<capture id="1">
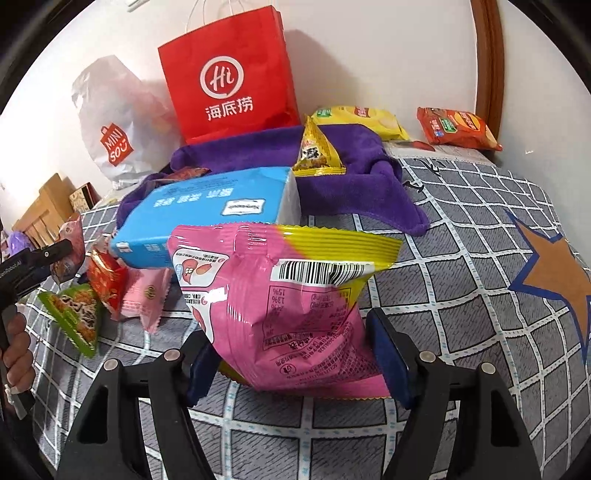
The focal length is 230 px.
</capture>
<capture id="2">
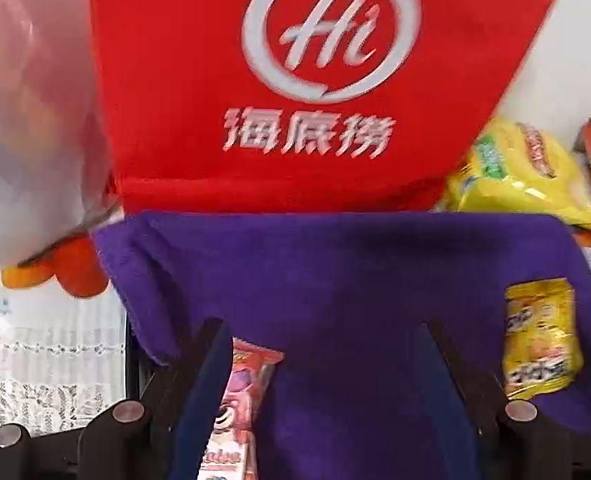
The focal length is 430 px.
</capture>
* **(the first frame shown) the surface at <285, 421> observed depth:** 95 millimetres
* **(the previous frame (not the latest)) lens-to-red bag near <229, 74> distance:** 291 millimetres
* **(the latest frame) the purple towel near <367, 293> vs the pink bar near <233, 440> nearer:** the pink bar
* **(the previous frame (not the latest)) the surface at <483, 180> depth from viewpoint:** 235 millimetres
